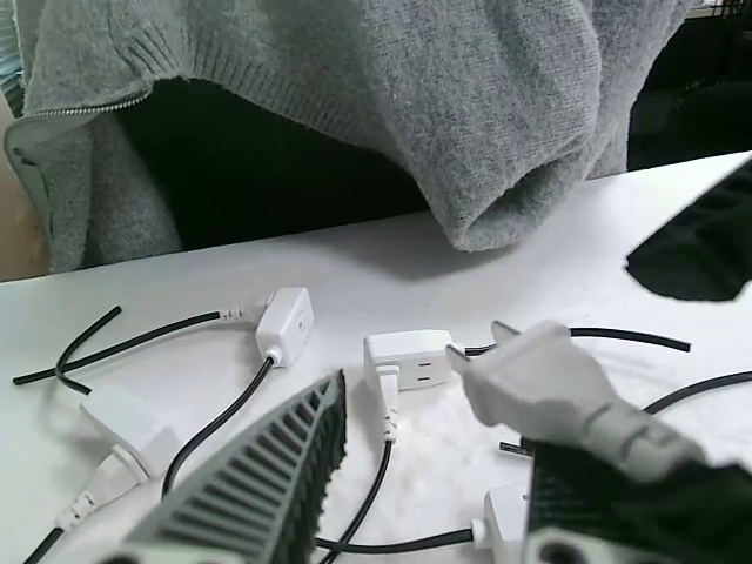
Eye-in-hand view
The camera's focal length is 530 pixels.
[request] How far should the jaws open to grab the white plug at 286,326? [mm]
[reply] 27 millimeters
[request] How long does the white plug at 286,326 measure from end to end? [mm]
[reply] 42 millimeters
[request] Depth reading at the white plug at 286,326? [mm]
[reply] 273 millimeters
